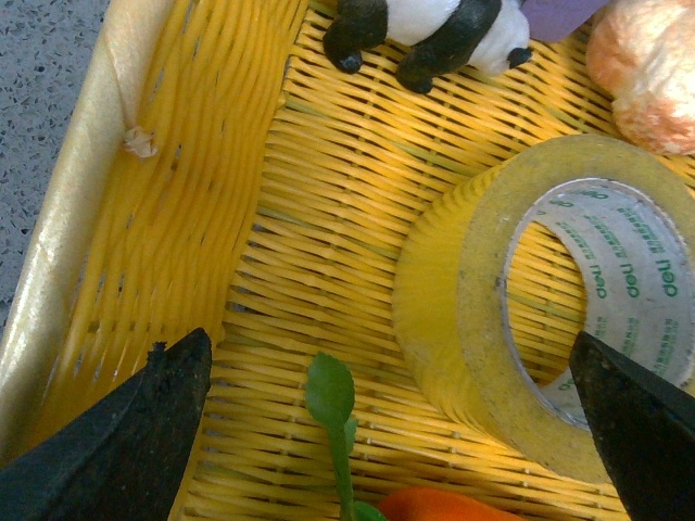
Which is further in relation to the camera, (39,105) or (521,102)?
(521,102)

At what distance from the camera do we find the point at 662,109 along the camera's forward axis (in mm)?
166

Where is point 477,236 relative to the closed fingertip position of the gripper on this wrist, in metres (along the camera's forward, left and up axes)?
(0.023, -0.027, 0.027)

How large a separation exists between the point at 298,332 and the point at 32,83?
0.410 feet

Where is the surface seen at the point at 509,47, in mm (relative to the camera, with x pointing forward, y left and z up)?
(154, -58, 79)

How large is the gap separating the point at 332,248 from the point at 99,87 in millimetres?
93

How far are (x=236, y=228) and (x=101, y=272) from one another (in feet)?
0.190

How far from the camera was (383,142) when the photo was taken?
0.173 m

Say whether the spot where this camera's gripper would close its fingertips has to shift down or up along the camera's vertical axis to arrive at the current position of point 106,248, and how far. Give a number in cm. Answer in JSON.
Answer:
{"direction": "up", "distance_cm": 2.2}

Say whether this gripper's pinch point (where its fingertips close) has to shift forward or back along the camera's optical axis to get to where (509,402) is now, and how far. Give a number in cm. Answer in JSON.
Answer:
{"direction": "forward", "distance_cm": 1.9}

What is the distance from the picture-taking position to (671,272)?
0.154 meters

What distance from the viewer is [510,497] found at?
17.1 centimetres

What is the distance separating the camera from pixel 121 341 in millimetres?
98

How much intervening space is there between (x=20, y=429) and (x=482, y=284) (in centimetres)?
11.0

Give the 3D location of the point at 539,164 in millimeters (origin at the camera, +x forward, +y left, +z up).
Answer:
(133, -59, 32)

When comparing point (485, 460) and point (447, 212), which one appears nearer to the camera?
point (447, 212)

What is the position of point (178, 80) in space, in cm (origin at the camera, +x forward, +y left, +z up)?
(10.4, 4.1, 4.5)

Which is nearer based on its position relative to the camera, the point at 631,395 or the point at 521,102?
the point at 631,395

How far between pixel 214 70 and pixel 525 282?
14.6 centimetres

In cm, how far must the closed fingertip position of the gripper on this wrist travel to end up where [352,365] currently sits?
6.2

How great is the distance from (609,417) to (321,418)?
3.32 inches

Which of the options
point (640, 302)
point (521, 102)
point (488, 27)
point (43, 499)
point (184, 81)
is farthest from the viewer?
point (521, 102)

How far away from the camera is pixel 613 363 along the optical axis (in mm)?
86

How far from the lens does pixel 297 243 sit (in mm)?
158

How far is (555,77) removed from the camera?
0.656 ft

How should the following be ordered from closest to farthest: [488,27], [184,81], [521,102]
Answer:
[184,81]
[488,27]
[521,102]

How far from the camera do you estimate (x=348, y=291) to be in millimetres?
162
